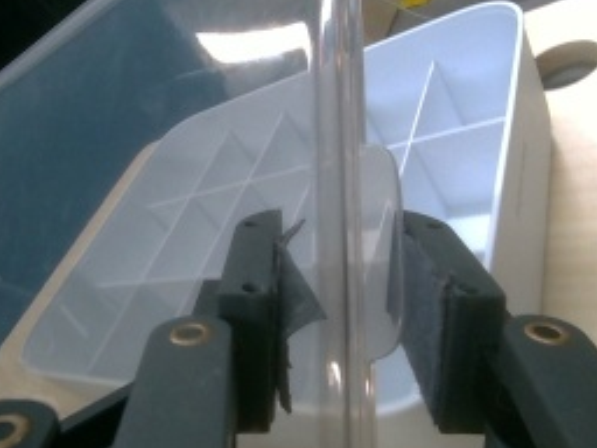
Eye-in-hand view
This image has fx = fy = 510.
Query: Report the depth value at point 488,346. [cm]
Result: 7
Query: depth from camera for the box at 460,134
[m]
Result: 0.27
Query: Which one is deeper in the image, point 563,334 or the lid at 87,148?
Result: lid at 87,148
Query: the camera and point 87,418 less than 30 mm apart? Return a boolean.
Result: false
